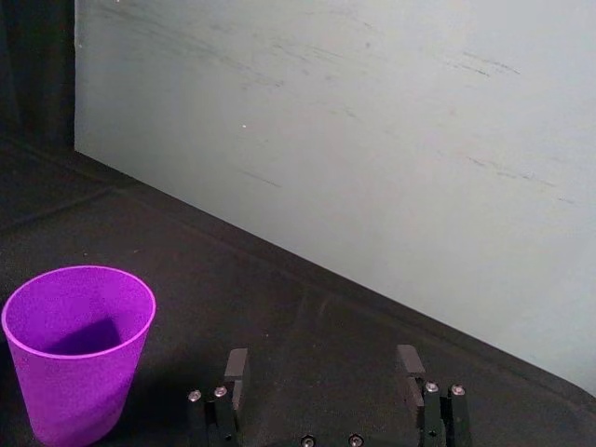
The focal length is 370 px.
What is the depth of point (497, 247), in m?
0.649
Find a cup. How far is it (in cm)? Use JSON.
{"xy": [77, 321], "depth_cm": 21.0}
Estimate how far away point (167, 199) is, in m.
0.448
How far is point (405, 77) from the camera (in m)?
0.600
